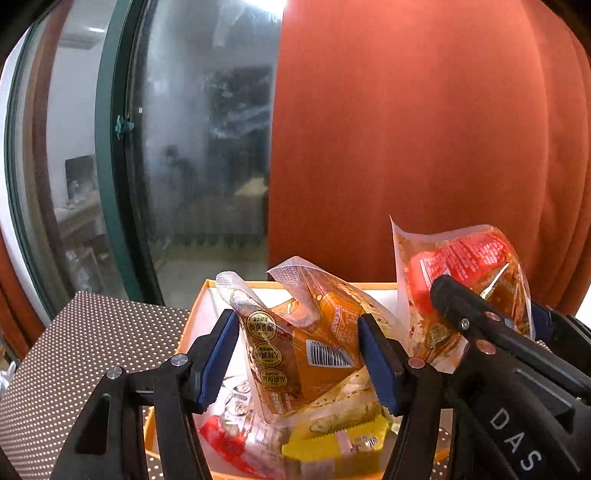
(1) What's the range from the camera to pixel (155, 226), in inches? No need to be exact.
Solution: approximately 22 in
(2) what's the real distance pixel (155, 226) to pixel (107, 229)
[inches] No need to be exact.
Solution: approximately 6 in
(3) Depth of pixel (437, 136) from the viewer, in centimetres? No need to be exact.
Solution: approximately 26 cm
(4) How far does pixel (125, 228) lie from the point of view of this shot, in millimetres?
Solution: approximately 486 mm
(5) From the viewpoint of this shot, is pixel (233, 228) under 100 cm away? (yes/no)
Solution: yes
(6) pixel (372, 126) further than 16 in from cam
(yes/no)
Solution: no
